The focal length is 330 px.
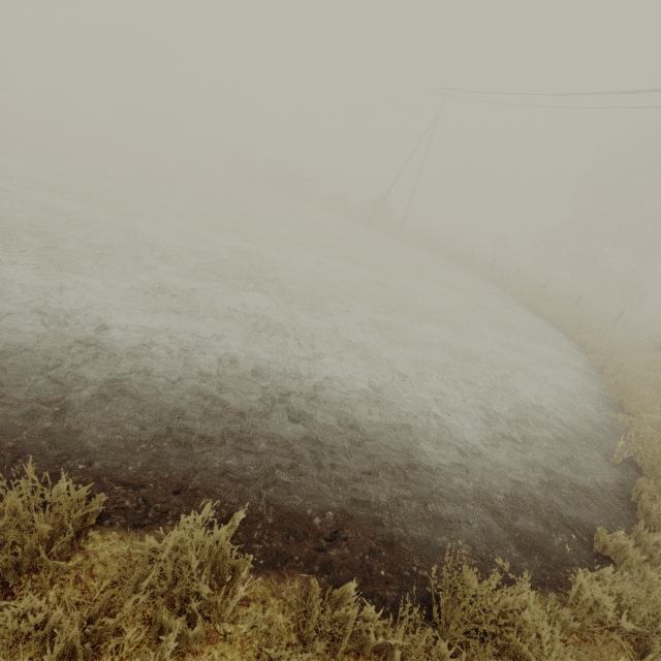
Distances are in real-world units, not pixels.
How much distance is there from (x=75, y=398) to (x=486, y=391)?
23.6 ft

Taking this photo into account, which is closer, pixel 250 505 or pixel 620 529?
pixel 250 505

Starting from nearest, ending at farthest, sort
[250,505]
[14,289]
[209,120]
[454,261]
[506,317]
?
[250,505], [14,289], [506,317], [454,261], [209,120]

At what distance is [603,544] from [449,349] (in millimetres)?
5496

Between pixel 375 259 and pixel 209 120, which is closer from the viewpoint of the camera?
pixel 375 259

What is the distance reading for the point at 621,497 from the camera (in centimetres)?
505

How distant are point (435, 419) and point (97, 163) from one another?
23664mm

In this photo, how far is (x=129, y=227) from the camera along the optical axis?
10.0 m

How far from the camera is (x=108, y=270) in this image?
6.95 meters

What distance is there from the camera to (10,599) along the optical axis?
2.06m

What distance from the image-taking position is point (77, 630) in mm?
1758

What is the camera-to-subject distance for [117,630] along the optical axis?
2078mm

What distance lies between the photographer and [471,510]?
3.92 metres

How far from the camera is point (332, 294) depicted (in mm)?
10227

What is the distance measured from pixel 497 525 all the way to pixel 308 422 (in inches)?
99.6

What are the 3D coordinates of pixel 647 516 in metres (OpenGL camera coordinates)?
(4.44, -2.62, -4.64)

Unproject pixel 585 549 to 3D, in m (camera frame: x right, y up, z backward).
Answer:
(3.00, -2.58, -3.89)

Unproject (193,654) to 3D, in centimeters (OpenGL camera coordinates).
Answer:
(-86, -205, -209)

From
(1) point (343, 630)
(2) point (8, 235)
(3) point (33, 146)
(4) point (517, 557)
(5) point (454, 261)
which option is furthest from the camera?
(5) point (454, 261)

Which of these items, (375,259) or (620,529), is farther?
(375,259)
